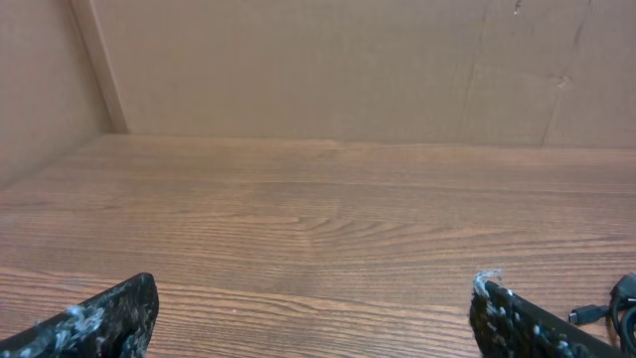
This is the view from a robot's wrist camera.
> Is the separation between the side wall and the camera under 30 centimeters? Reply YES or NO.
NO
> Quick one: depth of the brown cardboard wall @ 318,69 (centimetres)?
I'd estimate 57.2 centimeters.
